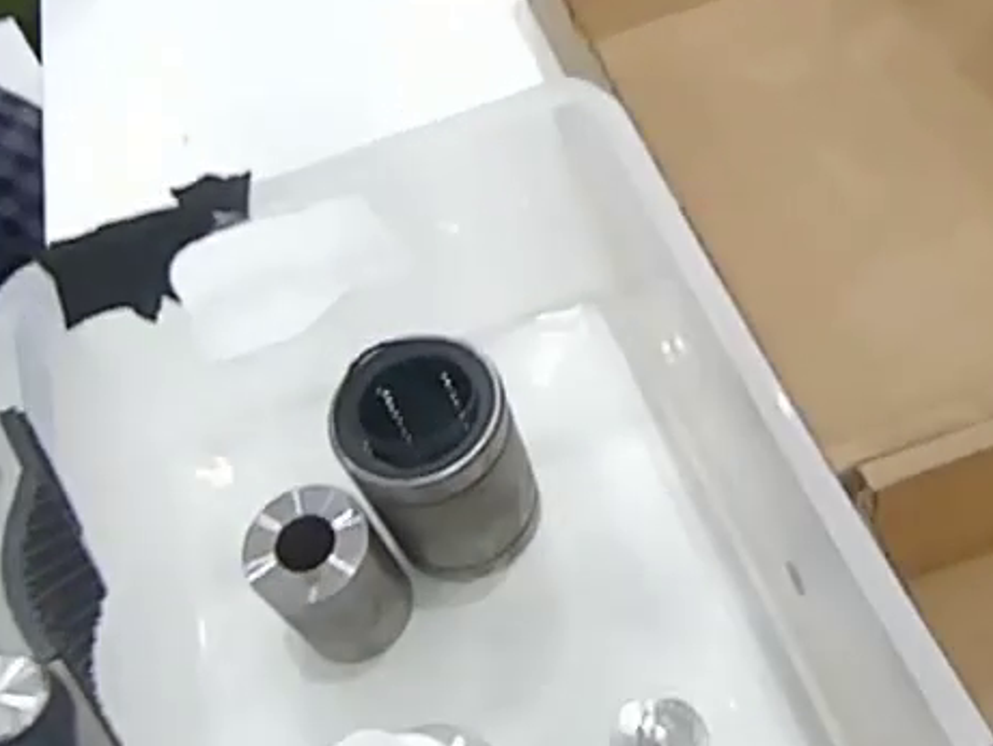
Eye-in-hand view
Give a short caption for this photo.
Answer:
Metal cylinders in a pale plastic bin
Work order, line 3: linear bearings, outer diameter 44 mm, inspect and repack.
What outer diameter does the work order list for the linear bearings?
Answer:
44 mm
Tell me how long the sleeve at (429, 456) is, end to end. A rough figure will do. Don't use digits.
Answer:
Eight centimetres
I'm curious how wide the sleeve at (429, 456) is. A rough figure will do. Don't use digits.
Answer:
Five centimetres
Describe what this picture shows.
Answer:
Two hollow metal cylinders, one wider than the other, stand side by side in a whitish plastic tub with more shiny items at the bottom edge and cardboard to the right.
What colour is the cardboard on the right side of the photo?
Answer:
The cardboard is light brown.
